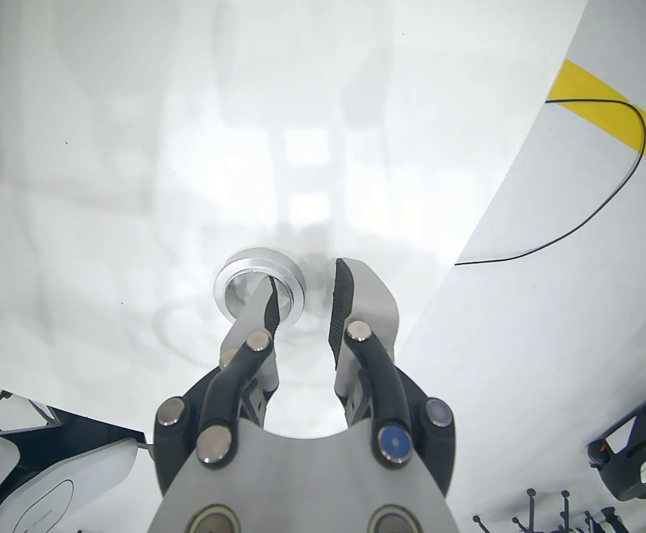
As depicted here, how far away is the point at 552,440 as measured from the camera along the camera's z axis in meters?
1.243

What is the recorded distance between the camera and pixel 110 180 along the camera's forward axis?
0.114 metres

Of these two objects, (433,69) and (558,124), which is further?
(558,124)

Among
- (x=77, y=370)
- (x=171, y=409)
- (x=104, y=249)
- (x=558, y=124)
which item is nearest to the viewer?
(x=171, y=409)

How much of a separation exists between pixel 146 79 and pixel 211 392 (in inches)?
4.76

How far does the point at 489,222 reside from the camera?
2.354 ft

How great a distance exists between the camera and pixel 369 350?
7.7 centimetres

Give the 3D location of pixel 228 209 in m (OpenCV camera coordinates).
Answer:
(-0.044, -0.026, 0.119)

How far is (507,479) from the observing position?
1405 mm

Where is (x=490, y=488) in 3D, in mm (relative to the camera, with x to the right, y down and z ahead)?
(1103, 1437, 1446)

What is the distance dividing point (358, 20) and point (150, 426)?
32.1 cm

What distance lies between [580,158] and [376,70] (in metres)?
0.931

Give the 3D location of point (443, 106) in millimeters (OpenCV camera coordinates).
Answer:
(50, -63, 94)

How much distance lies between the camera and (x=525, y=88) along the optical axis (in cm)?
8.9

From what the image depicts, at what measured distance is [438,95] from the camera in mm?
93

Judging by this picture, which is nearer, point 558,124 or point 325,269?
point 325,269

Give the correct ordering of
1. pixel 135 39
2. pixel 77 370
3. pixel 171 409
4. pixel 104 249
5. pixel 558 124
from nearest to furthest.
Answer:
pixel 171 409 < pixel 135 39 < pixel 104 249 < pixel 77 370 < pixel 558 124

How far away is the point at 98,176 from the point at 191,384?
0.152 meters

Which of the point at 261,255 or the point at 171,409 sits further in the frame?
the point at 261,255

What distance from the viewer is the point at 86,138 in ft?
0.345

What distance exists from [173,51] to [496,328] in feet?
3.659

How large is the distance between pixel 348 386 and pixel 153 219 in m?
0.121

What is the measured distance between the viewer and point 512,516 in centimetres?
161.9
